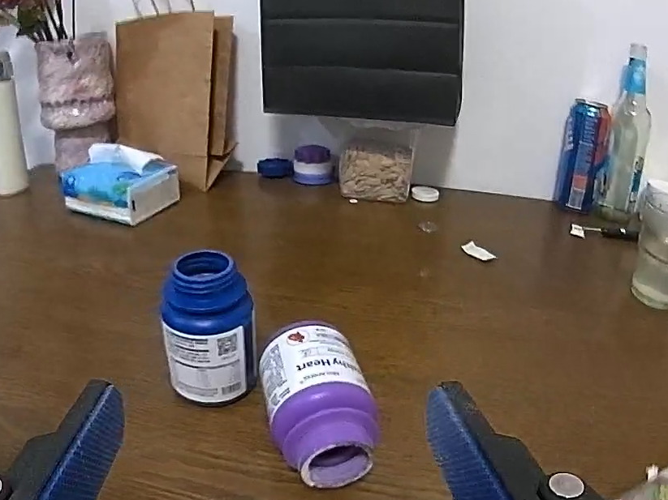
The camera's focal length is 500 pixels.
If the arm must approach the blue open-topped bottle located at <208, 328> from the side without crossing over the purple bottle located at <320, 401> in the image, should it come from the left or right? left
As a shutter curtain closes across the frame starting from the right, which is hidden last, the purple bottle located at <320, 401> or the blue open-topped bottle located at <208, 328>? the blue open-topped bottle
